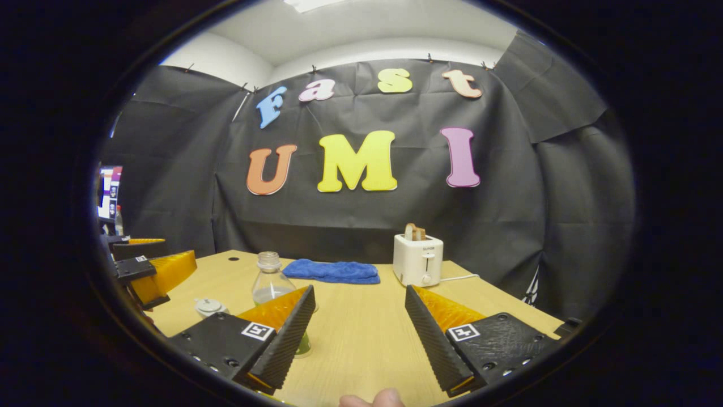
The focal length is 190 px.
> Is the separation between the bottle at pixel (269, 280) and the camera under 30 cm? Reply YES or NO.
YES.
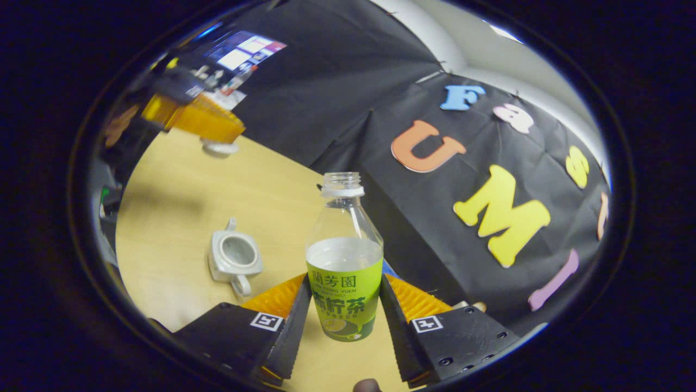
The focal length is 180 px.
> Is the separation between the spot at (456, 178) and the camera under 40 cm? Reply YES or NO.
NO.
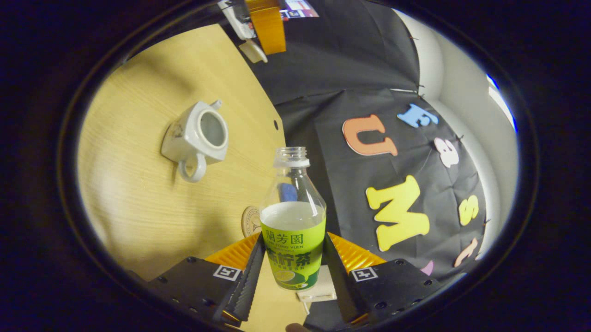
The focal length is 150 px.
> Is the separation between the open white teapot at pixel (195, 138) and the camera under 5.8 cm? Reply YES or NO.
NO.
